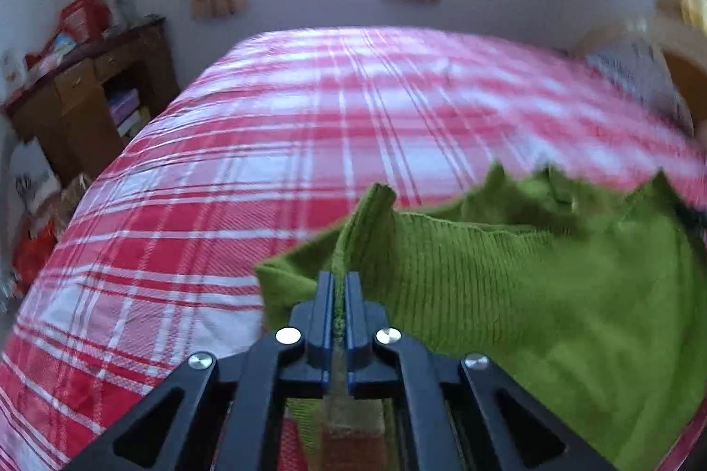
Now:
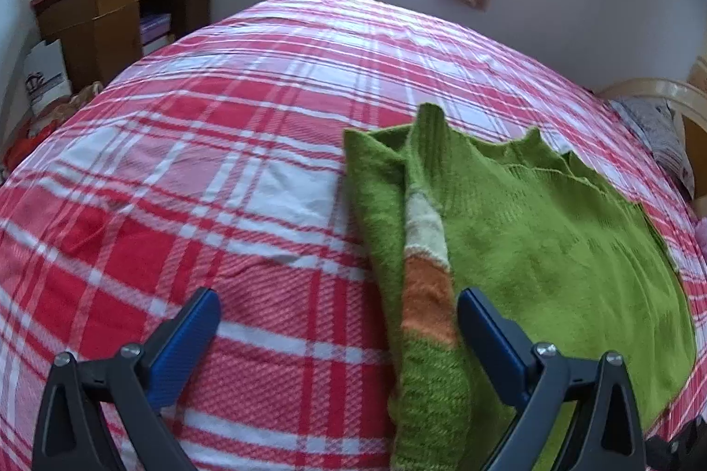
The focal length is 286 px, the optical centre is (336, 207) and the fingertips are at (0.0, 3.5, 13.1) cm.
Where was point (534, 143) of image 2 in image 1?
[498, 185]
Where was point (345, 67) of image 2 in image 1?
[277, 149]
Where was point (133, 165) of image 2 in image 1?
[98, 327]
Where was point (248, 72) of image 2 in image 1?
[180, 190]
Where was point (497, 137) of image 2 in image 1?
[455, 184]
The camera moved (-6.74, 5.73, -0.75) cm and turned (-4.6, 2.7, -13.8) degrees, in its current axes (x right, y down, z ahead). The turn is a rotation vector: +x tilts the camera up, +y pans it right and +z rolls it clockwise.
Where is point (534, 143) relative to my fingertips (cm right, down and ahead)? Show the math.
Same point in image 1: (498, 185)
Lens distortion: too large to triangulate
Depth by eye: about 22.2 cm
Right of the camera: about 19.2 cm
Down from the camera: about -6.2 cm
Offset = (right, down, depth) - fingertips = (19.2, -6.2, 22.2) - (0.0, 3.5, 13.1) = (19.2, -9.7, 9.1) cm
Would the fingertips close on that exact spot? no
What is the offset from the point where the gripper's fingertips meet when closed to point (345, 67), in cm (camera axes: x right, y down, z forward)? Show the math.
Same point in image 1: (277, 149)
Lens distortion: small
With the camera's turn undone = (277, 149) rotated by (4.6, -2.7, 13.8) degrees = (280, 110)
Shift in x = 280 - 345 = -65 px
Pixels from centre = 280 - 336 = -56 px
Depth = (focal length * move right - pixels from centre * move ahead) / shift = (286 * (-6.74) - (-56) * (-0.75)) / (-65) = (-1927.64 - 42) / (-65) = -1969.64 / (-65) = 30.3 cm
Right of the camera: about 1.1 cm
Down from the camera: about -16.3 cm
Offset = (right, down, depth) - fingertips = (1.1, -16.3, 30.3) - (0.0, 3.5, 13.1) = (1.1, -19.8, 17.2) cm
Would the fingertips close on that exact spot? no
